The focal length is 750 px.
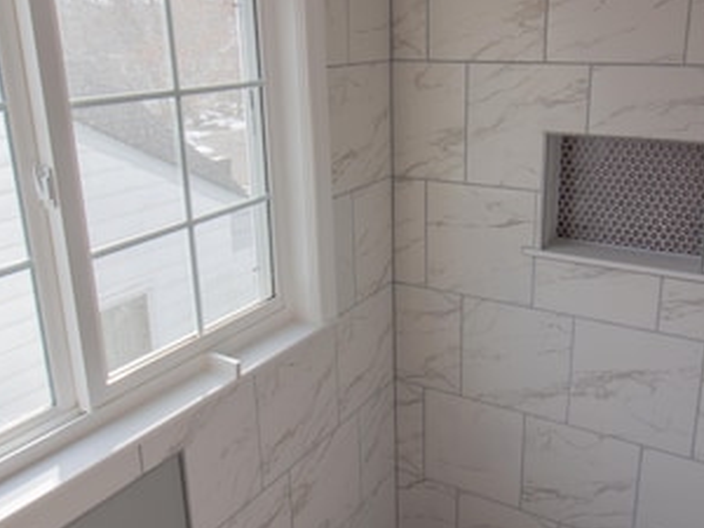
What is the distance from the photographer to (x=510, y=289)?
214 cm

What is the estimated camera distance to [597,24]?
1807 mm

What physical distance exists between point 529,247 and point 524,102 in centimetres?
40

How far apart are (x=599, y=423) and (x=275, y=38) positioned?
137 centimetres

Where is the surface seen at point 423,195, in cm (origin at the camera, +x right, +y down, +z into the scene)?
(22, -20, 219)

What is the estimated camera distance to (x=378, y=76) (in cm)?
207

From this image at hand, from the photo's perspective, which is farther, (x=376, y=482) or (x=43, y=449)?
(x=376, y=482)

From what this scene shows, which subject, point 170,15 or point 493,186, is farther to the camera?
point 493,186

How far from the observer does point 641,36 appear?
176 cm

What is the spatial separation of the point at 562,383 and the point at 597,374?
0.11 metres

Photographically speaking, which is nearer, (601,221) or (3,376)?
(3,376)

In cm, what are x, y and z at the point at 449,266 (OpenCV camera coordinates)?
(29, 1, 222)

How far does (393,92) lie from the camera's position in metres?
2.14

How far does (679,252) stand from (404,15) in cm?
99

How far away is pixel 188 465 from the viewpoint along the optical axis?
1642 mm

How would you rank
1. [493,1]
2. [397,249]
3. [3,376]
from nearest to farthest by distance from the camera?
[3,376] < [493,1] < [397,249]

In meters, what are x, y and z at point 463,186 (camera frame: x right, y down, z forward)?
(0.32, -0.22, 2.12)

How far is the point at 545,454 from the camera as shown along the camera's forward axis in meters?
2.22

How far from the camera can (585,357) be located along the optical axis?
207cm

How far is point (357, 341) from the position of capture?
2.20 m

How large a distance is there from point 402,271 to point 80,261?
3.62ft

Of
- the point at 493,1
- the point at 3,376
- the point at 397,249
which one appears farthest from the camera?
the point at 397,249

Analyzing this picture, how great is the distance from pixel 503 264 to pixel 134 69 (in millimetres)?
1132
